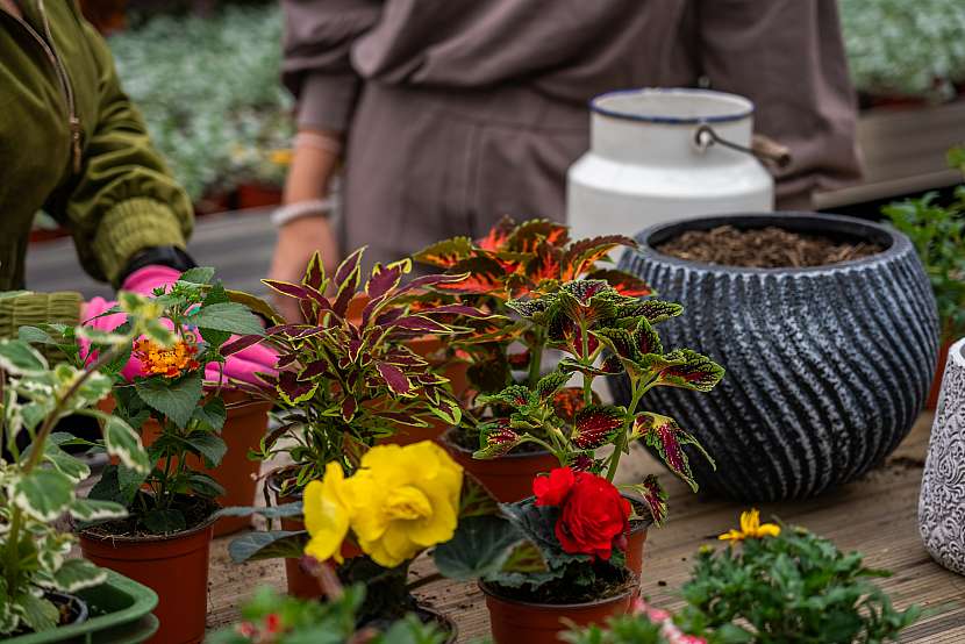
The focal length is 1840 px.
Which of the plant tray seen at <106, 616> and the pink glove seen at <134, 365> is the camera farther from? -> pink glove
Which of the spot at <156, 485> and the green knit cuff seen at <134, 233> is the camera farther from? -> green knit cuff seen at <134, 233>
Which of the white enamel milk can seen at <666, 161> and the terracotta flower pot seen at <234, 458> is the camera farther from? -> white enamel milk can
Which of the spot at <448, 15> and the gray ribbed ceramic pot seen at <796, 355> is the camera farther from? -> spot at <448, 15>
